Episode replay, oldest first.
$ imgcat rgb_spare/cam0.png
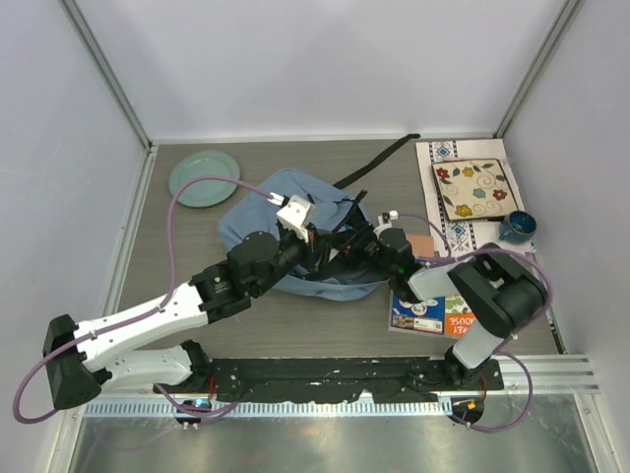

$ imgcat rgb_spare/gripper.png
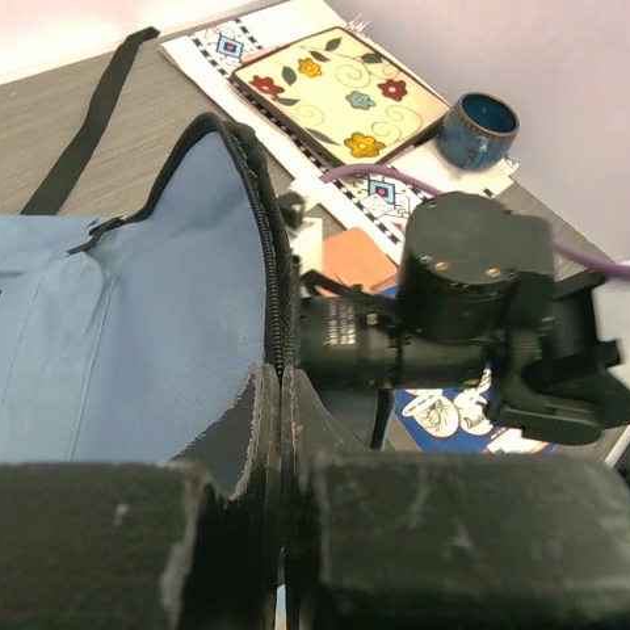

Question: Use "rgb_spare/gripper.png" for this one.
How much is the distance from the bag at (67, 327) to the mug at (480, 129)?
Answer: A straight line from the bag at (67, 327) to the mug at (480, 129) would be 19.2 inches long.

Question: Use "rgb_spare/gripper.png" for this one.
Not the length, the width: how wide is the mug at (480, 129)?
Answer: The real width of the mug at (480, 129) is roughly 3.4 inches.

